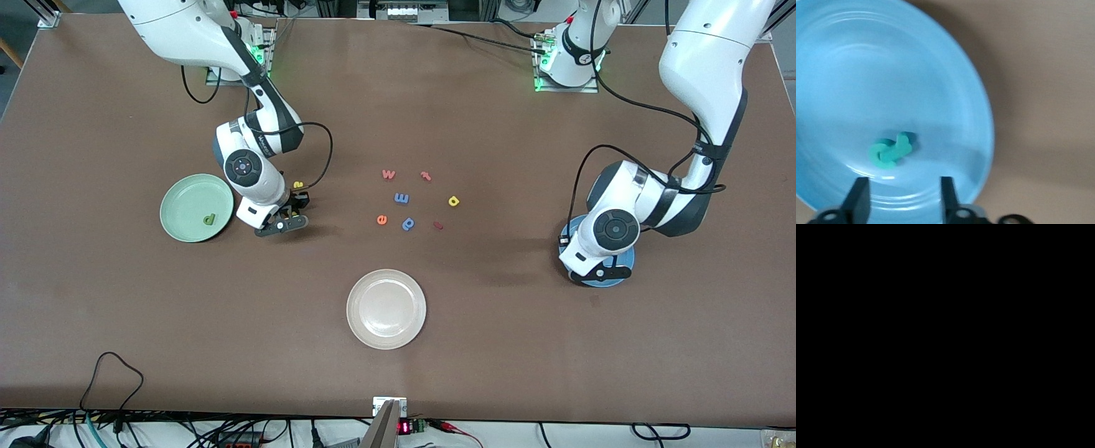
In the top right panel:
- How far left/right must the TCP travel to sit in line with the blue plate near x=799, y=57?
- Approximately 8.6 cm left.
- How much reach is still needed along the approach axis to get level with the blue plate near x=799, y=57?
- 5.7 cm or so.
